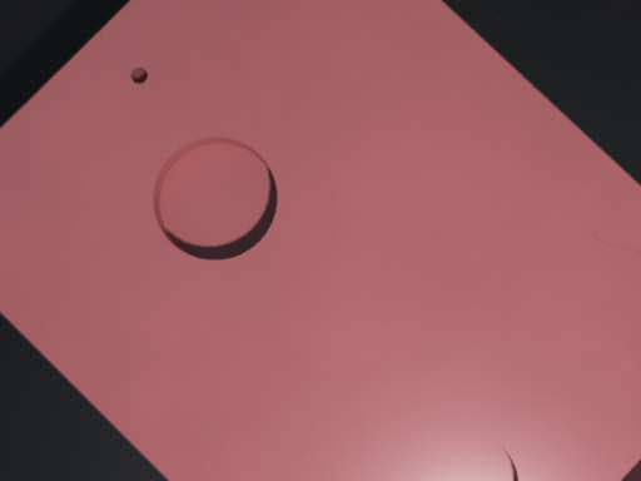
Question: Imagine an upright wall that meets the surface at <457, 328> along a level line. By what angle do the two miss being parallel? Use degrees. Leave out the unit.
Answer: 90

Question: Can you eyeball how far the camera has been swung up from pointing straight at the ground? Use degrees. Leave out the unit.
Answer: 5

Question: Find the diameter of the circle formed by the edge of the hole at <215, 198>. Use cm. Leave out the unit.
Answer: 3

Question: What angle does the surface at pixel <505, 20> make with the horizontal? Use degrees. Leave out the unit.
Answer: 0

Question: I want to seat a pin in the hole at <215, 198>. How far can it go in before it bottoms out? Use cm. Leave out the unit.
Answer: 1

